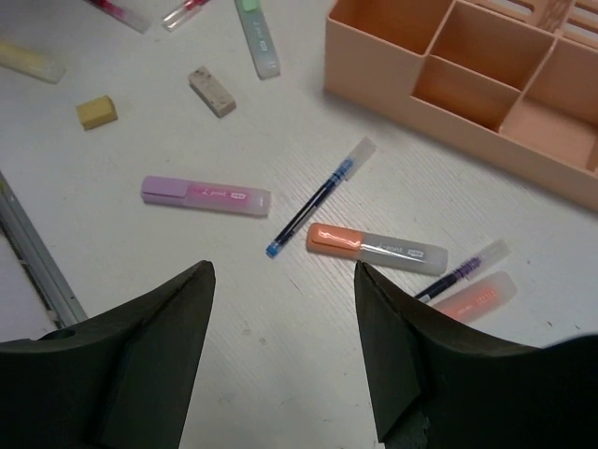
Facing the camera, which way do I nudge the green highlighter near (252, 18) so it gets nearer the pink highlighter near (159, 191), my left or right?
right

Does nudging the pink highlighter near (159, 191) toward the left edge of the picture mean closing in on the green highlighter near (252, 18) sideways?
no

